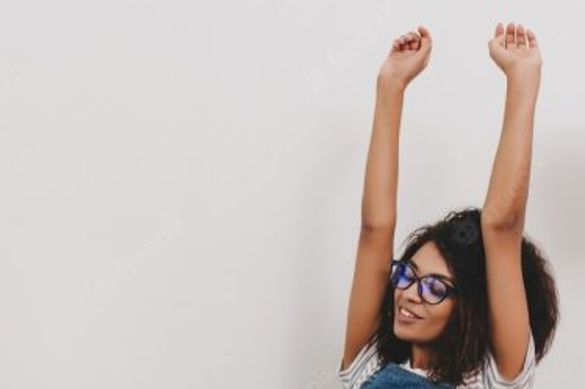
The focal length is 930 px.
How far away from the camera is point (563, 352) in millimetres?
1846

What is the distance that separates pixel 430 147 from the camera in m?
1.93

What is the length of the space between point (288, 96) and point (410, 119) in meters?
0.26

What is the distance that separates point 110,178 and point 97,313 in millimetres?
296

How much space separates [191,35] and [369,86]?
406mm

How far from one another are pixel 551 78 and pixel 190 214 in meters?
0.78

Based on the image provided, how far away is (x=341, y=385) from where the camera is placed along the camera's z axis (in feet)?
5.97

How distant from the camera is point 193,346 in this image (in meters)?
1.95

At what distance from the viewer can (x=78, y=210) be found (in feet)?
6.68

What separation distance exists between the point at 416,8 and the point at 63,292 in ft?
3.15

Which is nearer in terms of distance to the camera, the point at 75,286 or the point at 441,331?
the point at 441,331

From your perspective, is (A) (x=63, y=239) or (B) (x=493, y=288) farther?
(A) (x=63, y=239)

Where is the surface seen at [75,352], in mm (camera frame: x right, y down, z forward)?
(-472, 343, 1986)

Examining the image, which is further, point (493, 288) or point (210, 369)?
point (210, 369)

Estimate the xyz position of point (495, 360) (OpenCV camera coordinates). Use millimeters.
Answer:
(327, 270, 1532)

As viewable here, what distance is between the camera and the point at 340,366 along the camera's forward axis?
1.88 metres

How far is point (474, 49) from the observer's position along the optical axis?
1.95m

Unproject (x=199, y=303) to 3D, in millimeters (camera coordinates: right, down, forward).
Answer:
(-198, 232, 1963)

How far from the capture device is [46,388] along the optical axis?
1.98 m

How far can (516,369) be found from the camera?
1.51 meters

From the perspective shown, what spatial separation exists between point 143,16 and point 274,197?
506 millimetres
